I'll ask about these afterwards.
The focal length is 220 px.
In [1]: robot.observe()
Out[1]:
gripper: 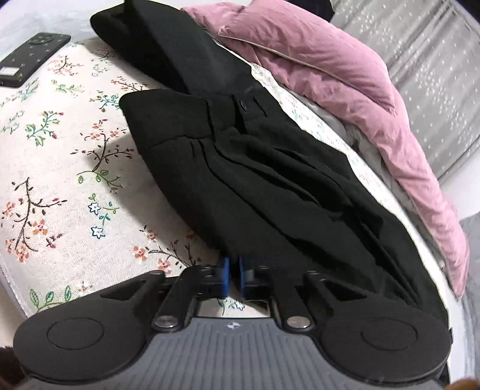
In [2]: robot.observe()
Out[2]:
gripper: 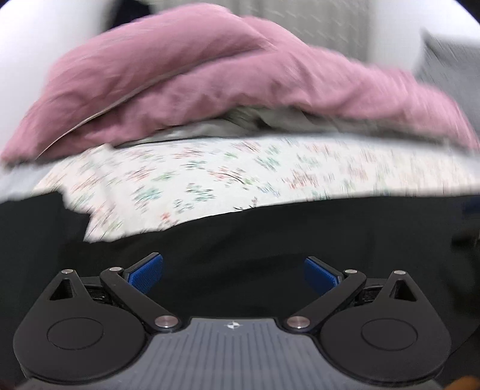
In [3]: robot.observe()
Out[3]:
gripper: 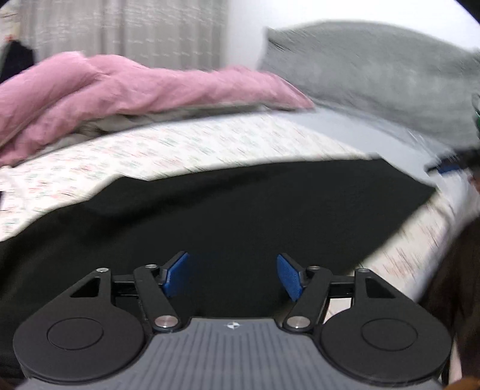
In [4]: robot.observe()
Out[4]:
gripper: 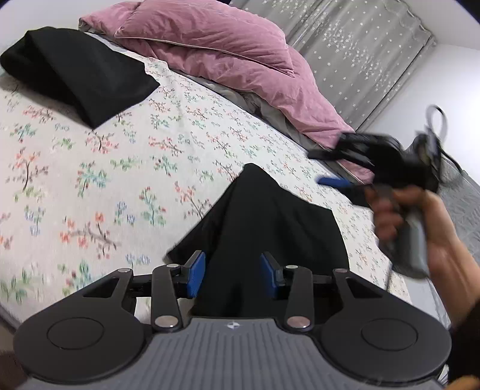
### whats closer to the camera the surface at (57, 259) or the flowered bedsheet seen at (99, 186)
The surface at (57, 259).

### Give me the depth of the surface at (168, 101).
About 16.6 in.

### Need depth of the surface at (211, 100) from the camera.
About 22.4 in.

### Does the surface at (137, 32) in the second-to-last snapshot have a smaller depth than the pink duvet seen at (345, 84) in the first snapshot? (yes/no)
No.

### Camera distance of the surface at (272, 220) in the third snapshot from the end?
About 9.4 in.

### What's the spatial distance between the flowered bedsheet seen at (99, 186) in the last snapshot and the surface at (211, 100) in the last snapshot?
About 18.1 in.

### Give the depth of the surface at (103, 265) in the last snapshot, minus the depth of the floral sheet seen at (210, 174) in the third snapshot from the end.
-7.5 in.

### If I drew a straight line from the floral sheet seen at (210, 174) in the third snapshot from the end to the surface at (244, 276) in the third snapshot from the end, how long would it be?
About 7.7 in.

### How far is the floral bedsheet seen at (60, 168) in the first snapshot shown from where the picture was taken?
About 4.8 in.

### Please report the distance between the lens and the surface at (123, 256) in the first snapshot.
About 4.7 in.

